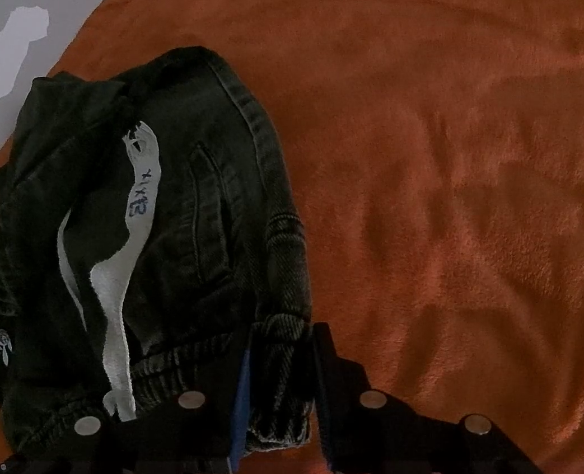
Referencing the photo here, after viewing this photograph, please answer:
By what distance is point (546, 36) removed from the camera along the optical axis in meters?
0.195

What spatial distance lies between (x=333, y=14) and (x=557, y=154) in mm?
220

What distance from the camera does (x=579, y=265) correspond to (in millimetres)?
154

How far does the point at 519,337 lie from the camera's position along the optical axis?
15.9 cm

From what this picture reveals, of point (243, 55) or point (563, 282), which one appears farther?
point (243, 55)

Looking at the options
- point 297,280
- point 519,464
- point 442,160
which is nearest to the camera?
point 519,464

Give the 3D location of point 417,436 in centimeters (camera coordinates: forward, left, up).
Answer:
(6.8, -3.0, -4.7)

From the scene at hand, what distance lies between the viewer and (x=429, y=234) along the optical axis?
0.622 ft

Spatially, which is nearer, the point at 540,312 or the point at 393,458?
the point at 393,458

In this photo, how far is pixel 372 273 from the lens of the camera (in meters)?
0.194

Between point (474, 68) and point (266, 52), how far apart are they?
175 millimetres

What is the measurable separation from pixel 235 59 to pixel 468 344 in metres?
0.293

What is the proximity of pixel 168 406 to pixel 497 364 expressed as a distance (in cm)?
16.9

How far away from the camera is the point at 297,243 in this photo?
14.2 cm

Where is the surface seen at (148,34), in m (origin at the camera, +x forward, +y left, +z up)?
(0.373, 0.187, 0.269)

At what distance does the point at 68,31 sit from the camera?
0.492 m

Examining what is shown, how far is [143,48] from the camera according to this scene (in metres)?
0.365
